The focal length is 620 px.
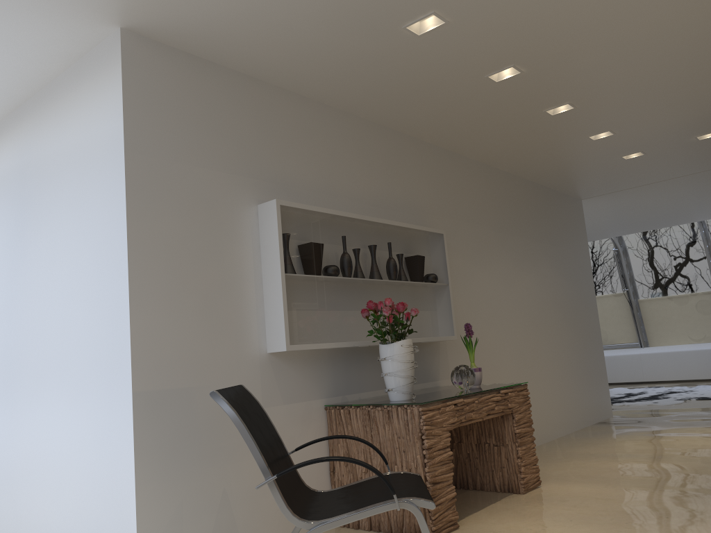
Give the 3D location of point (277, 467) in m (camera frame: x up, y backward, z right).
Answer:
(-0.90, -2.75, -0.35)

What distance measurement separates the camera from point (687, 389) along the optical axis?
1056 centimetres

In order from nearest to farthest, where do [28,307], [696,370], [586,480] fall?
[28,307] < [586,480] < [696,370]

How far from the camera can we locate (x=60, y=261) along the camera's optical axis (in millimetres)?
3621

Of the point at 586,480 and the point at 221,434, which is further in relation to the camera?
the point at 586,480

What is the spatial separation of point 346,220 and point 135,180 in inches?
58.6

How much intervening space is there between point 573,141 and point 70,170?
4.45 m

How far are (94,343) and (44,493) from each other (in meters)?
1.04

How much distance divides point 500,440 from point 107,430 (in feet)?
8.73

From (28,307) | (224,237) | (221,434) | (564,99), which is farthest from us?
(564,99)

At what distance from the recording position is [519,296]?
6473mm

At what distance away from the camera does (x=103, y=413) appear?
3.20m

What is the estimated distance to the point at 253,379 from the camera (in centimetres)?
361

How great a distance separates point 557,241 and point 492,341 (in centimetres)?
225

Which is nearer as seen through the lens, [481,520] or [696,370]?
[481,520]

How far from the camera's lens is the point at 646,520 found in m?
3.46

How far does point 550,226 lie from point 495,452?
147 inches

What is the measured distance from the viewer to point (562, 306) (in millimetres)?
7293

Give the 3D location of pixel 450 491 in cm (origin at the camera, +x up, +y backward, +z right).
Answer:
(-132, -361, 55)

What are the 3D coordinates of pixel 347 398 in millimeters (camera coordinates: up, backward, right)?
(-898, -4202, -54)

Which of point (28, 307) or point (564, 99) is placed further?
point (564, 99)

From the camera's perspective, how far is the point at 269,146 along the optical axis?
402cm

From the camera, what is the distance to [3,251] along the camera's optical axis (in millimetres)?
4178
